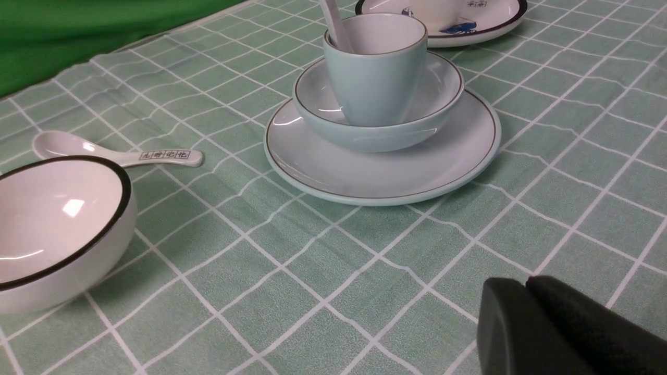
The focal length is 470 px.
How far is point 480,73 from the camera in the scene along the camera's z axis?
46.1 centimetres

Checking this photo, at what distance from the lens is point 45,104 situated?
48.3 centimetres

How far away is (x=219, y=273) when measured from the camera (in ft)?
0.97

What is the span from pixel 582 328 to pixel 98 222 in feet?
0.94

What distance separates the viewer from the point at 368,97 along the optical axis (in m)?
0.34

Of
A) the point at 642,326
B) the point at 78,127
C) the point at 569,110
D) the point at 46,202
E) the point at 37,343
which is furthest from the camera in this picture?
the point at 78,127

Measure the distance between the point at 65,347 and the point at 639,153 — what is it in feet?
1.32

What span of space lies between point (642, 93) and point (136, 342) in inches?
17.22

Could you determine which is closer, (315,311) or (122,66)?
(315,311)

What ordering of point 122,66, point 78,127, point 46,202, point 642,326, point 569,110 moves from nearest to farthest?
point 642,326, point 46,202, point 569,110, point 78,127, point 122,66

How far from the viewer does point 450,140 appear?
36.7 cm

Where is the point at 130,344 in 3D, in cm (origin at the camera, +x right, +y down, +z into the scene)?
(-11.4, 8.4, 26.3)

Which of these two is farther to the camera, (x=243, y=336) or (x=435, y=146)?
(x=435, y=146)

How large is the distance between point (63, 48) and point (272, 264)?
41.8 centimetres

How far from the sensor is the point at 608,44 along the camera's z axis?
48.4cm

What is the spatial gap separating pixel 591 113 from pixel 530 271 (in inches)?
7.38

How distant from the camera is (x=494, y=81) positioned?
447 mm

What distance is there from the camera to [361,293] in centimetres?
27.5

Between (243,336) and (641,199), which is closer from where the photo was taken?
(243,336)

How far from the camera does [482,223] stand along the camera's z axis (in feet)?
1.01

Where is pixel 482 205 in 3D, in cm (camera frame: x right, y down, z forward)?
(10.0, 0.8, 32.0)

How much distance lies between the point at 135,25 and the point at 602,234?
553 millimetres

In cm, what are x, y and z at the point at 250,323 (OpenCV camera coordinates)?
(-4.8, 7.3, 26.6)
